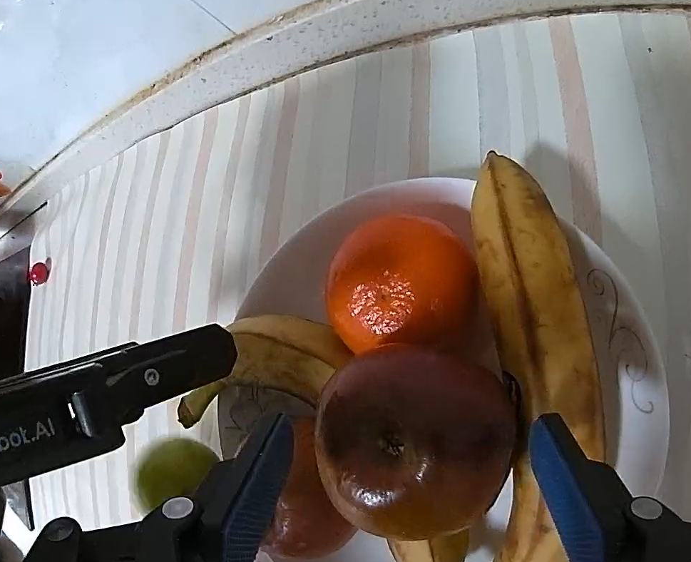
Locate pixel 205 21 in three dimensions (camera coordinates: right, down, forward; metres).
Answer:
(-0.098, -0.171, 0.245)

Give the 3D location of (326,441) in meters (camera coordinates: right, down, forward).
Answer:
(-0.006, 0.044, 0.115)

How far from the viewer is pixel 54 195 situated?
19.25 inches

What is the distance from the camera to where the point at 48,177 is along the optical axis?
1.450ft

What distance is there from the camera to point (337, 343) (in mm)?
182

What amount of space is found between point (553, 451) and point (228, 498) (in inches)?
2.73

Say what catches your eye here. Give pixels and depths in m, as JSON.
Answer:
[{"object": "white plate", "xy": [642, 350], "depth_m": 0.128}, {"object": "dark red apple", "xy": [417, 439], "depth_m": 0.103}]

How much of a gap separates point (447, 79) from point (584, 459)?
0.683ft

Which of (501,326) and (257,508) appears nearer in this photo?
(257,508)

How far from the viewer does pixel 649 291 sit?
15.3cm

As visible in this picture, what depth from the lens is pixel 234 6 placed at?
0.234 m

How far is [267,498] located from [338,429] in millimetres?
31

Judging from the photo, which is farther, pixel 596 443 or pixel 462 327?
pixel 462 327

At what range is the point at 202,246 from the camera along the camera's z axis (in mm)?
295

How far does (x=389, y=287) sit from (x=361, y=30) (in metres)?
0.178

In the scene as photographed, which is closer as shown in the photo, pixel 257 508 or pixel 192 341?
pixel 257 508

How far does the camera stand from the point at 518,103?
0.198 meters

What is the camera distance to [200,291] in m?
0.287
